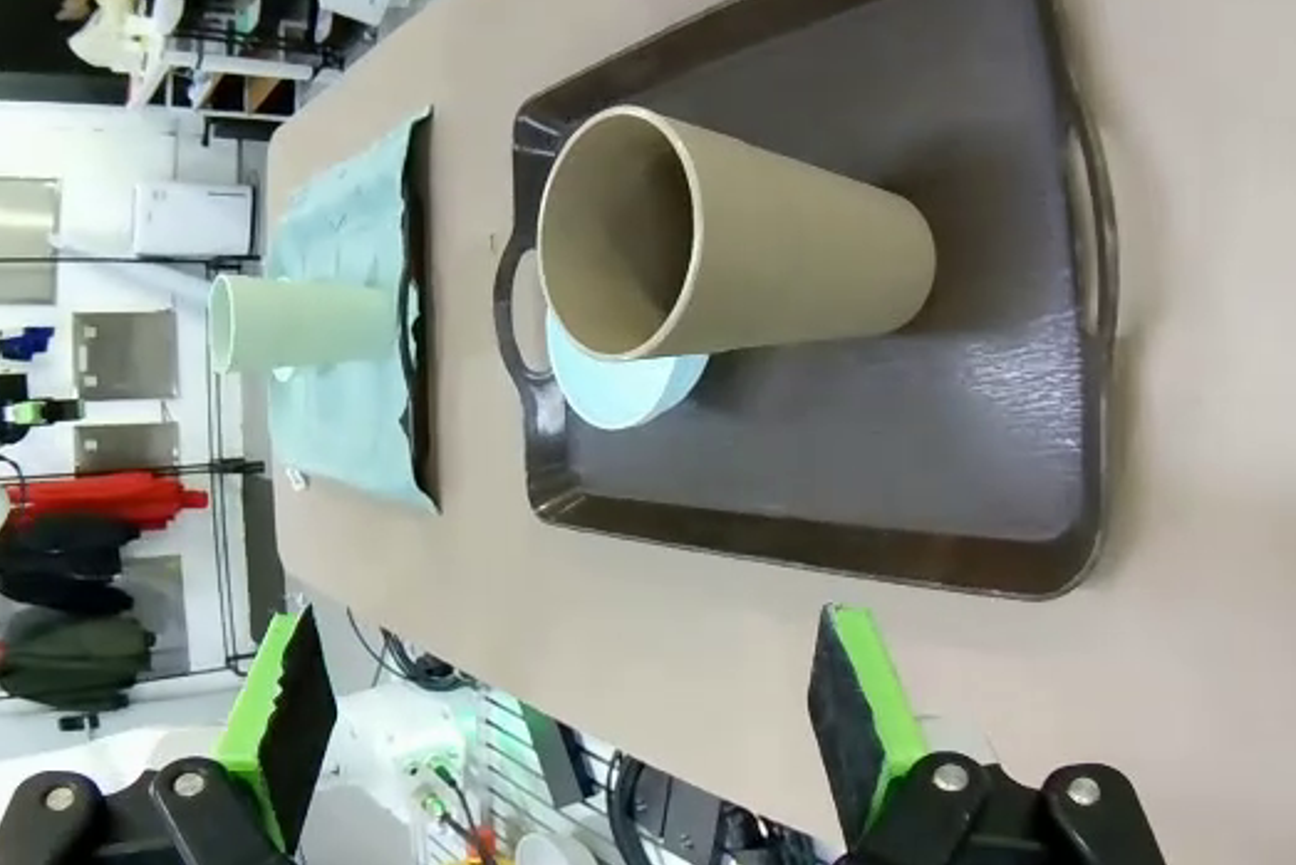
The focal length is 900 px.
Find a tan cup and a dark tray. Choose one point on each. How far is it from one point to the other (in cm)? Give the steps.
Tan cup: pixel (652, 278), depth ≈ 35.8 cm
Dark tray: pixel (932, 454), depth ≈ 37.6 cm
Difference across the image ≈ 14.9 cm
Depth difference = 37.6 - 35.8 = 1.8 cm
Distance = √(difference across the image² + depth difference²) = √(14.9² + 1.8²) = 15.0 cm
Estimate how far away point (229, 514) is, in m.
4.349
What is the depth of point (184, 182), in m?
4.184
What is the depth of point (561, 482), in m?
0.603
